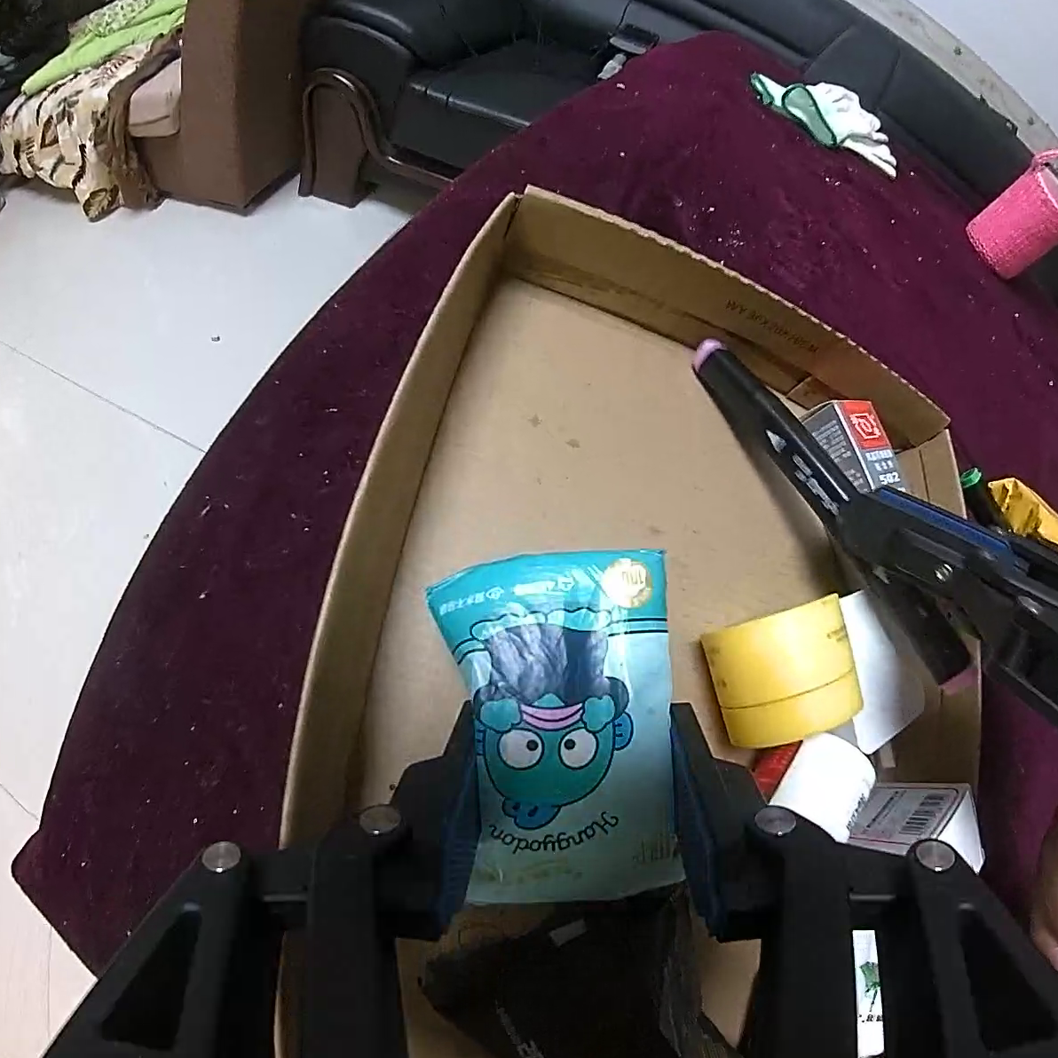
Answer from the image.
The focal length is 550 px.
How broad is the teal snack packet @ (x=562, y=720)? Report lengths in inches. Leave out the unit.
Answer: 1.5
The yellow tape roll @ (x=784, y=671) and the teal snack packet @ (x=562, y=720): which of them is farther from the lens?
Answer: yellow tape roll
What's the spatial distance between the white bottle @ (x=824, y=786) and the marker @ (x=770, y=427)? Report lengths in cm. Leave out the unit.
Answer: 11.2
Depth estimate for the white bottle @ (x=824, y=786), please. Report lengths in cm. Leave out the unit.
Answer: 12.4
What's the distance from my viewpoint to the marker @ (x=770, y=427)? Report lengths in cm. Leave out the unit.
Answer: 16.8
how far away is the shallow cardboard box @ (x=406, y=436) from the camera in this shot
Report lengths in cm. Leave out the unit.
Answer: 11.9
